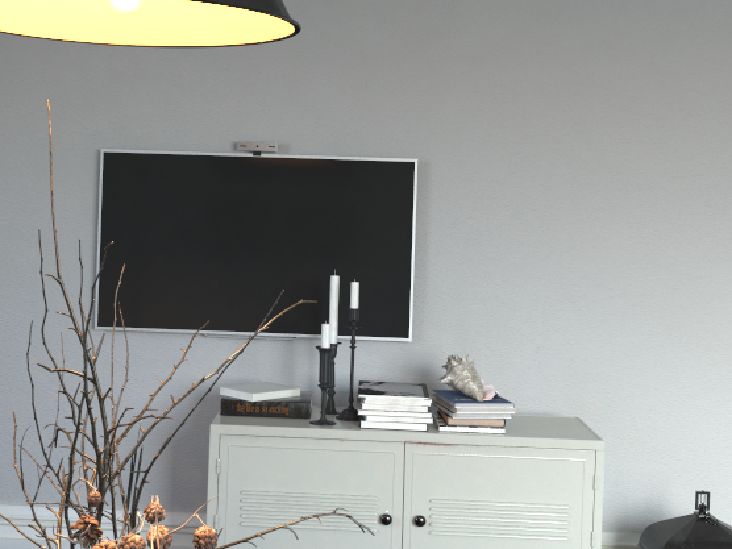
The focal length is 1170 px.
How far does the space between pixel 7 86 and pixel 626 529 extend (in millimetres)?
2561

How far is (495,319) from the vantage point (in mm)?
3958

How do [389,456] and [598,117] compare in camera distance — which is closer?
[389,456]

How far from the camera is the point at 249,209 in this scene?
3.88m

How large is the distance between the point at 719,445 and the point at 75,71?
2493mm

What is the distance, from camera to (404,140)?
392cm

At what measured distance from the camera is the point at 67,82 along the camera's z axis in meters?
3.89

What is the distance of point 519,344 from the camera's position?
13.0 feet

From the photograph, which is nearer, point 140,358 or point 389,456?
point 389,456

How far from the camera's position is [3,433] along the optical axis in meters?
3.96

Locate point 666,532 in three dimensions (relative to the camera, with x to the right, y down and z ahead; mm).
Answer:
(885, 758, 3568)

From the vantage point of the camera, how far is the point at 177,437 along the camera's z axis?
13.0 ft

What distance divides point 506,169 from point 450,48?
446 millimetres

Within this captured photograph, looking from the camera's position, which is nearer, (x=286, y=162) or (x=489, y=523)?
(x=489, y=523)

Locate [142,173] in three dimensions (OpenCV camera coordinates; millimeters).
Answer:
(-749, -340, 3871)

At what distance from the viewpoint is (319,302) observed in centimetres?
391

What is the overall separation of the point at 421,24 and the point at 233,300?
112 centimetres

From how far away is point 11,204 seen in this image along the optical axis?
3909 mm

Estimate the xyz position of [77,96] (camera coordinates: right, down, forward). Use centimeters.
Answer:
(-98, -60, 389)

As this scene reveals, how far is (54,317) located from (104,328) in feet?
0.62

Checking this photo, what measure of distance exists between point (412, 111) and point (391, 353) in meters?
0.82
